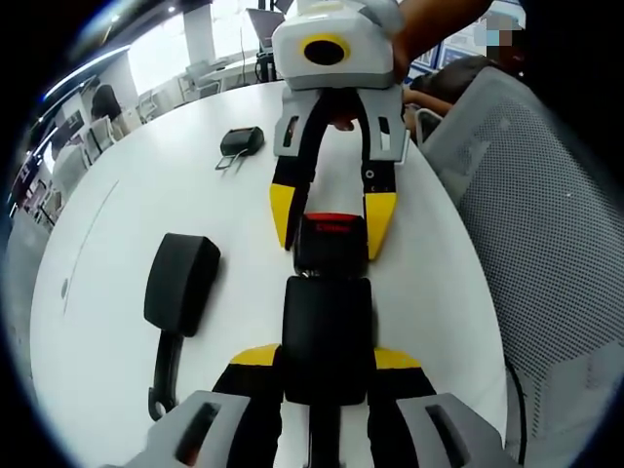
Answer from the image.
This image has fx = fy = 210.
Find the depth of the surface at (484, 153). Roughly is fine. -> 17 centimetres.
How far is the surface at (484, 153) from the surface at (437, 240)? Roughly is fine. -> 14 centimetres.
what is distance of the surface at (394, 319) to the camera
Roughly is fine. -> 13 centimetres.
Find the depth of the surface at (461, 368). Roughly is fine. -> 11 centimetres.
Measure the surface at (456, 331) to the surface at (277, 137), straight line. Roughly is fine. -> 20 centimetres.
